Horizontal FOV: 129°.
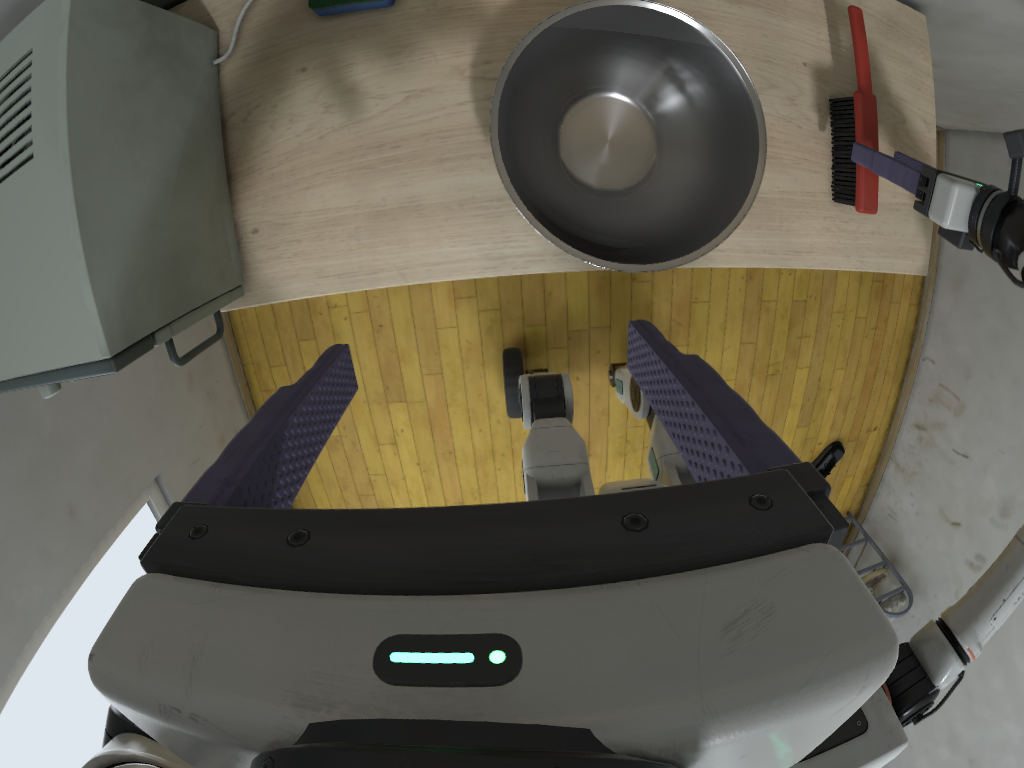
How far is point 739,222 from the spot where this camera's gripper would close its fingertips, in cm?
31.6

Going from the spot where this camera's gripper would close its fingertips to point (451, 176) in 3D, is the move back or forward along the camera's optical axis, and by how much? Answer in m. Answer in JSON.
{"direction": "forward", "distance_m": 0.261}

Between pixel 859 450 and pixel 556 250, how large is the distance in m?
1.976

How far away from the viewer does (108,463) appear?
755mm

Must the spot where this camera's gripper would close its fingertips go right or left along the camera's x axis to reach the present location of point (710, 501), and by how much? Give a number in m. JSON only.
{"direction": "right", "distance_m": 0.046}

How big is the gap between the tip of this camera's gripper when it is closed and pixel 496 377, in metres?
1.246

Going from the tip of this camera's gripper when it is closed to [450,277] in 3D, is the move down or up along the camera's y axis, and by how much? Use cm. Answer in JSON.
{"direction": "up", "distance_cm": 11.1}

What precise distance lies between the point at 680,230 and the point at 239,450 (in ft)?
1.446

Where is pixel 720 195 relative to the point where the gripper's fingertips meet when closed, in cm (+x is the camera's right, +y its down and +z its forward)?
(22.4, -18.0, 19.8)

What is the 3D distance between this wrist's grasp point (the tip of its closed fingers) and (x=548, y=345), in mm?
1214

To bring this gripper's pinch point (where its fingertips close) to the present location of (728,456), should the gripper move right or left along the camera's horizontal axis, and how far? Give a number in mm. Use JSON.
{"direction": "right", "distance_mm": 67}

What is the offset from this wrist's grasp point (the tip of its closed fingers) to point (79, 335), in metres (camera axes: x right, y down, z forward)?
(-0.357, -0.028, 0.054)

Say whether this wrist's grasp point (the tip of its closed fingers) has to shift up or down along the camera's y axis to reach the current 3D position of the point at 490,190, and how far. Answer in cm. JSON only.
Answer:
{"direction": "up", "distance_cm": 20.3}

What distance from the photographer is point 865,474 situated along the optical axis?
1720 mm

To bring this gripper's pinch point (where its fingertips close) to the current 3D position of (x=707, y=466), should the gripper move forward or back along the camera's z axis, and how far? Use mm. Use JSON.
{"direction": "back", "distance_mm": 86}

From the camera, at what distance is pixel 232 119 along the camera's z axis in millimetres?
418

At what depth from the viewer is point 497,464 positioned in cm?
159.6

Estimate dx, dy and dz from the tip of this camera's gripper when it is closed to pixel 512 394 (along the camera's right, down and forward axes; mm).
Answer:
(12, 42, 1040)

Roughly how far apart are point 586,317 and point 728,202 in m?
0.982

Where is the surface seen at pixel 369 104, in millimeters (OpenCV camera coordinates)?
(-160, -313, 428)
